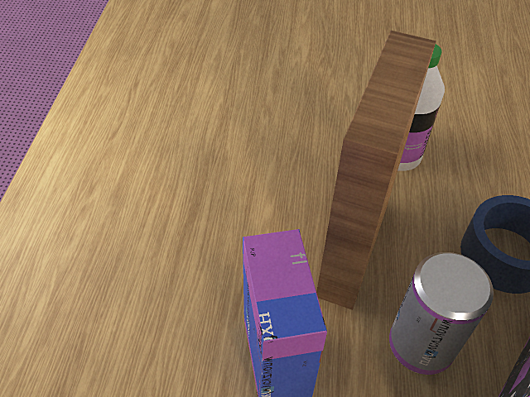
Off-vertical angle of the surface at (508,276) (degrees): 0
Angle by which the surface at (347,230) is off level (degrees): 90
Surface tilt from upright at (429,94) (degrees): 29
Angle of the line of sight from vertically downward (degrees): 39
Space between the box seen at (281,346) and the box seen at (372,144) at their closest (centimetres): 3.3
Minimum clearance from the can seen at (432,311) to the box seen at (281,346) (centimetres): 9.0
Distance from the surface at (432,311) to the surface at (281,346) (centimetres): 13.3
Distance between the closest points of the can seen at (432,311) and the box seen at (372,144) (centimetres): 4.3
